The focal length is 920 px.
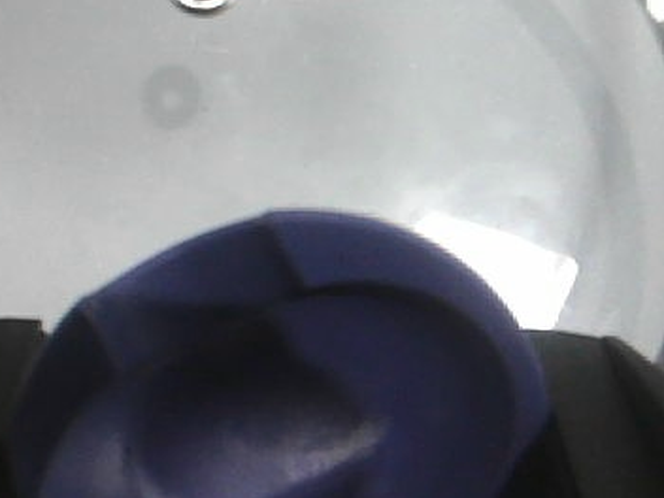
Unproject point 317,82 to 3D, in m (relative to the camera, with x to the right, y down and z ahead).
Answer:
(-0.003, -0.030, 0.166)

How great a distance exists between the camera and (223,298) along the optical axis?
0.081 meters

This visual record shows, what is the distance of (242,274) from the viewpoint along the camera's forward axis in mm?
81

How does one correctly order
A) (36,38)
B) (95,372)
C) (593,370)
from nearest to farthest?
(95,372) < (593,370) < (36,38)

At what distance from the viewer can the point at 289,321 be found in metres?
0.083

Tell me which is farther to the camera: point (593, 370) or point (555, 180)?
point (555, 180)

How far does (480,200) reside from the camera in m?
0.182

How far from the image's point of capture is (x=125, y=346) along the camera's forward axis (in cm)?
8.0

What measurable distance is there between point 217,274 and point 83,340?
0.042ft

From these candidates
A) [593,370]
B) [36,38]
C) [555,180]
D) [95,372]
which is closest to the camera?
[95,372]

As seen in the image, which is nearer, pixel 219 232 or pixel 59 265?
pixel 219 232

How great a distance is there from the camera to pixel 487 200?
0.599ft

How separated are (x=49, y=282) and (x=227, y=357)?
0.101 metres

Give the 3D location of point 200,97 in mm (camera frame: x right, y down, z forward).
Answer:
(-24, -28, 166)

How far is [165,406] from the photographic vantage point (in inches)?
3.26

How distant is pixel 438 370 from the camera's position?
0.285 ft

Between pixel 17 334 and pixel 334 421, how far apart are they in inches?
1.43

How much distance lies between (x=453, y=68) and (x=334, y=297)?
0.097 meters

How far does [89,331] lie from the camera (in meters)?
0.079

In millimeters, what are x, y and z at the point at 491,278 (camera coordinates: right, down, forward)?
(32, 6, 188)

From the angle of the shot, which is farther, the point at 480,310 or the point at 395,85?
the point at 395,85

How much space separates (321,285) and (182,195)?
96 millimetres
